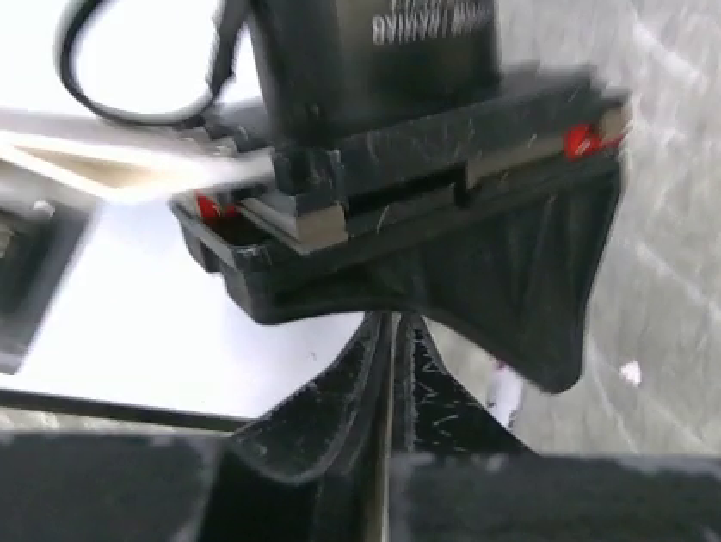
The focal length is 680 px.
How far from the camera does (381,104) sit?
5.24 inches

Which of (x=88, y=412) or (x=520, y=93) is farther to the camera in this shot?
(x=88, y=412)

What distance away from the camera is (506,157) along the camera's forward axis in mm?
144

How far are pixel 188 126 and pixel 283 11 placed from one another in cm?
3.7

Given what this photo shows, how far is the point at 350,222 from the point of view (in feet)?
0.431

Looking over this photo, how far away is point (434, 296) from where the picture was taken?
16.1cm

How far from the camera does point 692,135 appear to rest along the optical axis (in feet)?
1.010

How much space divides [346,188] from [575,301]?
0.326ft

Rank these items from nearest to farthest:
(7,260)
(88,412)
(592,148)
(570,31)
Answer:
(7,260), (592,148), (88,412), (570,31)

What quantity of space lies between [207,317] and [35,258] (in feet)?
0.408

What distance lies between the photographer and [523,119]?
0.137m

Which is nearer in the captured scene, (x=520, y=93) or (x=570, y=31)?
(x=520, y=93)

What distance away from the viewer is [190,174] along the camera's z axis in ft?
0.415

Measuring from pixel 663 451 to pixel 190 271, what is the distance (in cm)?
20.4

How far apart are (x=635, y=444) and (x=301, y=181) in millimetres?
218

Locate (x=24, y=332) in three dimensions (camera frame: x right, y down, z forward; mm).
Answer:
(-63, 12, 133)

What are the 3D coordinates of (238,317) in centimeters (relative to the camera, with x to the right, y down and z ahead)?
(-4.5, 1.7, 25.6)

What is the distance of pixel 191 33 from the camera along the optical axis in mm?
264

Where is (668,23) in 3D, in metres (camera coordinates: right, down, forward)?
(0.157, -0.127, 0.325)

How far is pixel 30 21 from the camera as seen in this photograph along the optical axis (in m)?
0.239

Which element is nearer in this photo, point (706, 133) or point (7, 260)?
point (7, 260)

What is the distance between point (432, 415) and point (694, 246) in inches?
9.84

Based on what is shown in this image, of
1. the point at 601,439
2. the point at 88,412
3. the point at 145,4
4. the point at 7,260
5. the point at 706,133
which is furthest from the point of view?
the point at 706,133
